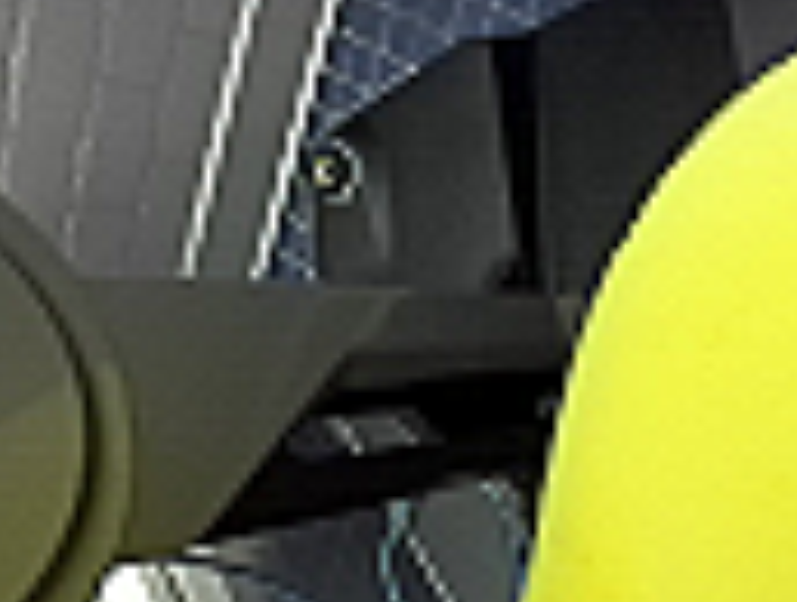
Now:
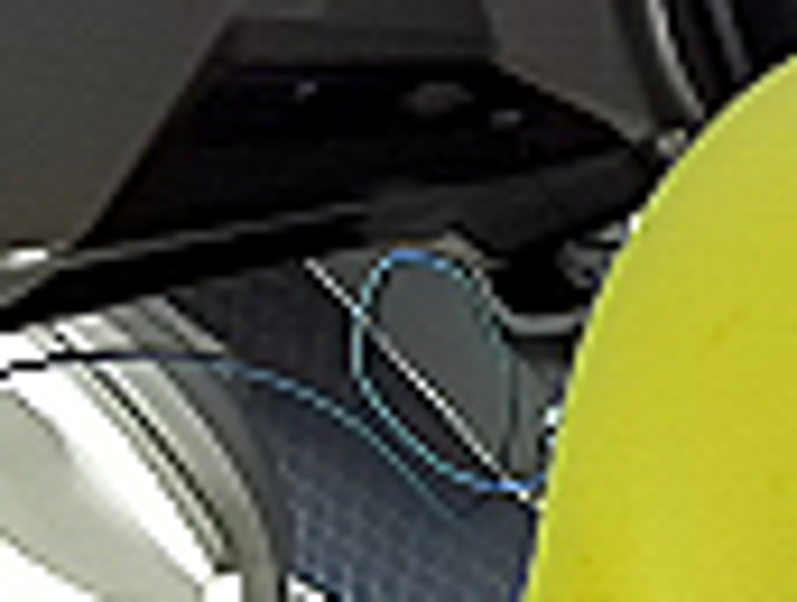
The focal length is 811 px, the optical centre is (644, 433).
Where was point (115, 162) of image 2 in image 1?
[224, 486]
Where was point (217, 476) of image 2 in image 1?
out of view
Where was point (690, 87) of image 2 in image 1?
hidden
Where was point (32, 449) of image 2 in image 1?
hidden
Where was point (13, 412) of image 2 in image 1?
hidden
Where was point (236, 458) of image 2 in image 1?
out of view
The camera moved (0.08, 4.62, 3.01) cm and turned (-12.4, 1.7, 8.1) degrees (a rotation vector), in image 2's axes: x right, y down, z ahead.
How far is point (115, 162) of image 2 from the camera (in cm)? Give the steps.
In image 1: (224, 486)
Lens distortion: small
Without the rotation = (224, 486) rotated by (12.4, -1.7, -8.1) degrees = (192, 371)
Parallax in y = 371 - 162 = 209 px
Pixels from centre = 371 - 433 = -62 px
Depth = (focal length · move down - pixels from centre · move ahead) / parallax = (811 · 4.62 - (-62) · 3.01) / 209 = (3746.82 - (-186.62)) / 209 = 3933.44 / 209 = 18.8 cm
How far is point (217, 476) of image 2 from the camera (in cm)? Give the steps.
In image 1: out of view, so can't triangulate
Depth by eye ≈ 65.3 cm
